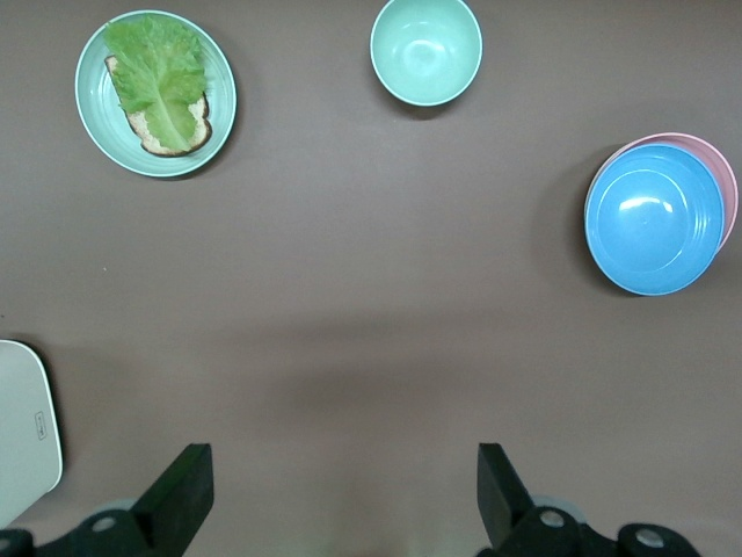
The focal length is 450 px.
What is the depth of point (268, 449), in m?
0.662
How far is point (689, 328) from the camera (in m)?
0.650
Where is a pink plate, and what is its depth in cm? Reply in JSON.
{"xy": [710, 156], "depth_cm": 59.0}
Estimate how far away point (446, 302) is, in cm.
63.4
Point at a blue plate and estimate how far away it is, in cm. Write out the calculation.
Pixel: (655, 205)
Edge pixels: (655, 144), (655, 295)
Apparent size = 295 − 144 = 151 px
Actual size ≈ 20.3 cm
Depth = focal length × actual size ÷ apparent size = 450 × 20.3 ÷ 151 = 60.5 cm
